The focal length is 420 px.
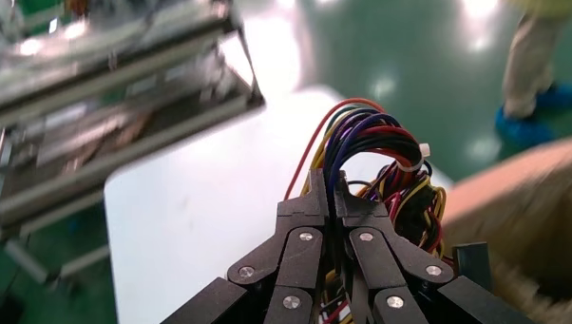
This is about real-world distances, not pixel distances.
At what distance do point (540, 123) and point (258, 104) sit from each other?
1.21 m

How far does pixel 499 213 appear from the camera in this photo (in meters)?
0.31

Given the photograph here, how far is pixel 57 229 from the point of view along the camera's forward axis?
83.17 inches

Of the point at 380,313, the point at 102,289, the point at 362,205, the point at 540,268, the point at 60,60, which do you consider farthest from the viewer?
the point at 102,289

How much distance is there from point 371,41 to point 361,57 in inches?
8.01

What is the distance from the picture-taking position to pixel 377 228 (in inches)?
4.77

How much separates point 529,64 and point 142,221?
152.0 cm

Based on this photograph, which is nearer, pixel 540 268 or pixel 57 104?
pixel 540 268

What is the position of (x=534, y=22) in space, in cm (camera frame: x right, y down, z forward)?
(89.0, -50.0, 146.6)

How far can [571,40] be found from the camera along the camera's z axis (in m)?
2.16

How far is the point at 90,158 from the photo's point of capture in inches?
65.66

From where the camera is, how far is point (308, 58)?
2730mm

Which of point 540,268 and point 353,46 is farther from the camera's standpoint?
point 353,46

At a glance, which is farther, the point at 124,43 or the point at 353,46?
the point at 353,46

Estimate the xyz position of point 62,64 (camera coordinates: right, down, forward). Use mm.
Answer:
(-710, -310, 1345)

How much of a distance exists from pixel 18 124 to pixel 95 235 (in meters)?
0.63

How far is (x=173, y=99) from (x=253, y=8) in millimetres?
2020

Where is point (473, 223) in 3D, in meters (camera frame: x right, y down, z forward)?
(0.142, 0.047, 0.307)

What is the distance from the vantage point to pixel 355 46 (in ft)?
8.91

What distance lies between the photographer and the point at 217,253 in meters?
0.72

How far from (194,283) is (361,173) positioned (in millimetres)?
358

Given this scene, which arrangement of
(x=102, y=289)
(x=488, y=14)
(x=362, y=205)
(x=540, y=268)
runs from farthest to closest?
(x=488, y=14) → (x=102, y=289) → (x=540, y=268) → (x=362, y=205)

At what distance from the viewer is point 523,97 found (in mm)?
1697
